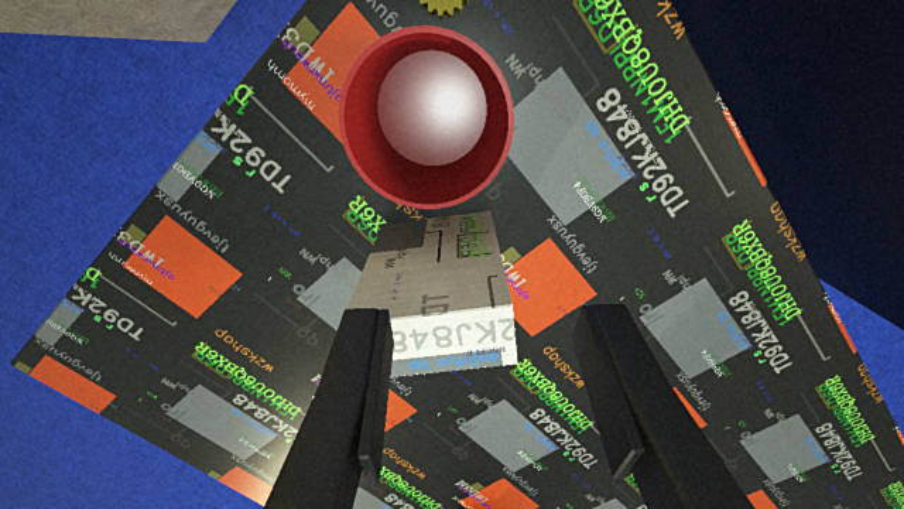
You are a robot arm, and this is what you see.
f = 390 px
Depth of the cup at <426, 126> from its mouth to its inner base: 5.6 centimetres
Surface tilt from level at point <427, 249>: 90°
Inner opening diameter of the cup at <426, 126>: 7.8 centimetres
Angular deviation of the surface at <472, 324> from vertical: 90°
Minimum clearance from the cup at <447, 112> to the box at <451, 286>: 2.7 centimetres
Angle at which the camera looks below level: 63°
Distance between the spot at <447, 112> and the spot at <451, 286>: 11.2 centimetres
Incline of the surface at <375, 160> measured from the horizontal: 85°
